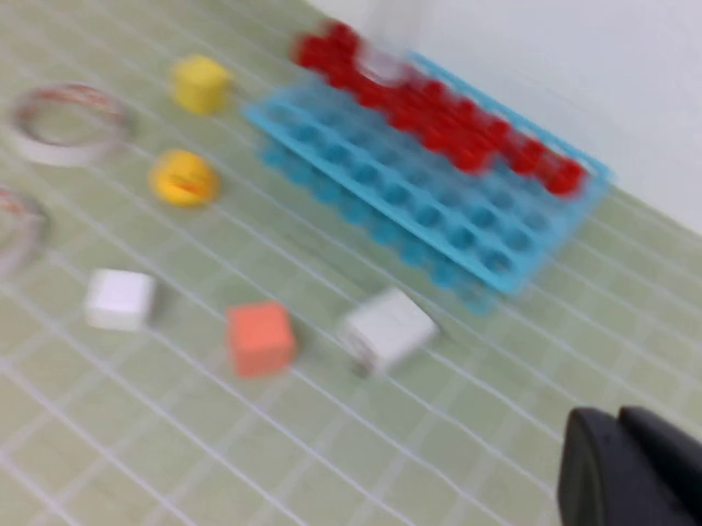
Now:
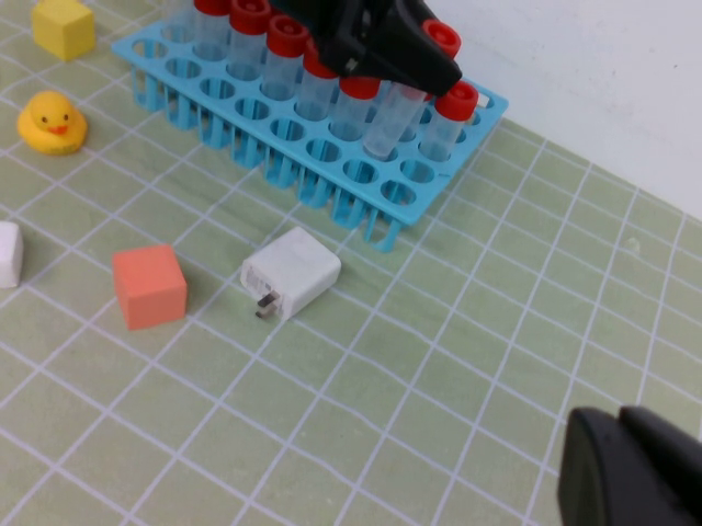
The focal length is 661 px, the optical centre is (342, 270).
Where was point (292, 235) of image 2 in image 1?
[390, 295]
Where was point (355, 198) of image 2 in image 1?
[454, 263]
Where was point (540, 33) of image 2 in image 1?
[654, 103]
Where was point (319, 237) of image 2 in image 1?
[416, 296]
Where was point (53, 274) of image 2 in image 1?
[178, 319]
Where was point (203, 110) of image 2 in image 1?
[319, 171]
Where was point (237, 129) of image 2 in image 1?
[348, 191]
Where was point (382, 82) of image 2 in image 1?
[487, 154]
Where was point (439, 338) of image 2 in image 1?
[524, 402]
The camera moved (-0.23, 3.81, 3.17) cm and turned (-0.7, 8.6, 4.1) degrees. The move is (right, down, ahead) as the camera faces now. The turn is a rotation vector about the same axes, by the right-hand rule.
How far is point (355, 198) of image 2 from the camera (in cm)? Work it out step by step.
Match in image 1: (454, 263)
Lens distortion: small
Corrected for the turn = (454, 263) rotated by (0.7, -8.6, -4.1) degrees = (353, 251)
Shift in y = 251 - 198 = 53 px
Pixels from centre = 251 - 270 = -19 px
Depth = (focal length * move down - pixels from centre * move ahead) / shift = (661 * 3.81 - (-19) * 3.17) / 53 = (2518.41 - (-60.23)) / 53 = 2578.64 / 53 = 48.7 cm
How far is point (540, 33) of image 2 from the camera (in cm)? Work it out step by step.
Match in image 1: (654, 103)
Lens distortion: small
Corrected for the turn = (654, 103) rotated by (0.7, -8.6, -4.1) degrees = (529, 86)
Shift in y = 86 - 33 = 53 px
Pixels from centre = 86 - 270 = -184 px
Depth = (focal length * move down - pixels from centre * move ahead) / shift = (661 * 3.81 - (-184) * 3.17) / 53 = (2518.41 - (-583.28)) / 53 = 3101.69 / 53 = 58.5 cm
